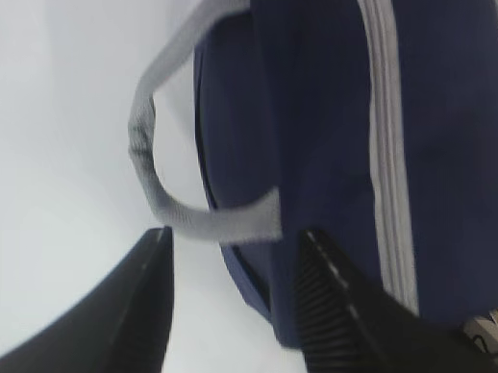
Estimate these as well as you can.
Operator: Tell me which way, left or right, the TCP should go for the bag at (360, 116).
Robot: right
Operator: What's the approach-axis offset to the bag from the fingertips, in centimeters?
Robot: approximately 7.6 centimeters
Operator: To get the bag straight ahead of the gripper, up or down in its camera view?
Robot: up
